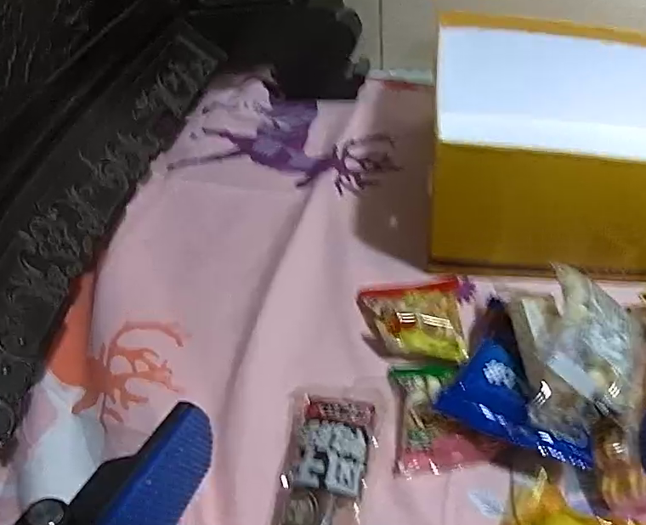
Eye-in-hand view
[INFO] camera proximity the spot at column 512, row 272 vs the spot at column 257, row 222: the spot at column 512, row 272
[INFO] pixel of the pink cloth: column 218, row 292
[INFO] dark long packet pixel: column 320, row 515
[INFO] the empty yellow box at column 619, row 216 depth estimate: 30.4cm
